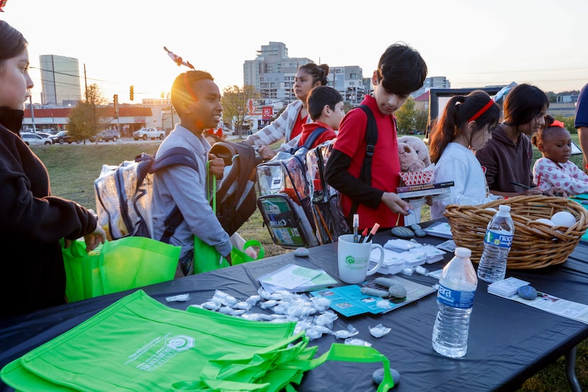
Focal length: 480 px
**Question:** Give the depth of the plastic water bottle @ (454, 306) relative to the camera. Report lengths in mm.
**Answer:** The depth is 838 mm.

**Question:** Estimate the distance that separates the white paper on table @ (290, 277) and the black backpack @ (287, 197). Report lengths in mm.
**Answer:** Around 779 mm.

**Question:** Is it the black backpack @ (287, 197) or the white paper on table @ (290, 277) that's closer to the camera?
**Answer:** The closer one is the white paper on table.

**Question:** Estimate how far from the lens the green reusable bag @ (117, 266) is. Report lengths in mm.
**Answer:** Maybe 1121 mm.

**Question:** Say the depth of the white ceramic mug @ (355, 259). Report lengths in mm.
**Answer:** I'd estimate 1090 mm.

